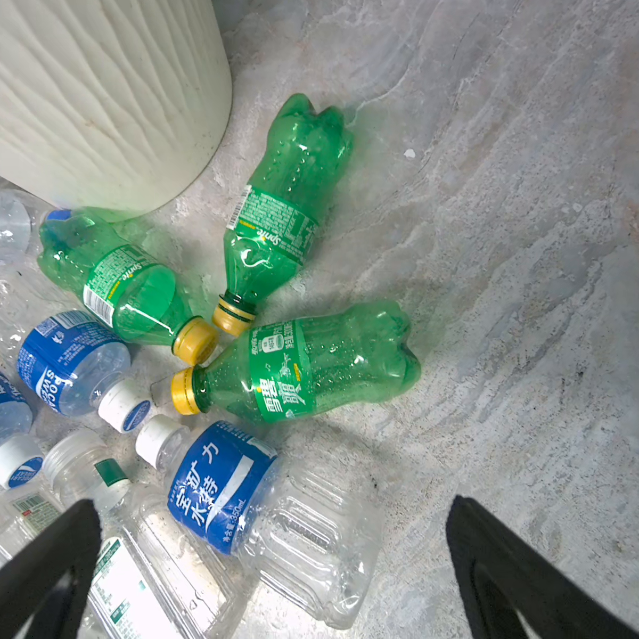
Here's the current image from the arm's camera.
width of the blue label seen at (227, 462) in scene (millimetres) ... 45
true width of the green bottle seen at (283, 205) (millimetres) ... 55
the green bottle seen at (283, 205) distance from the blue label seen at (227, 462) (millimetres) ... 155
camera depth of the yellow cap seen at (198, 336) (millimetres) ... 248
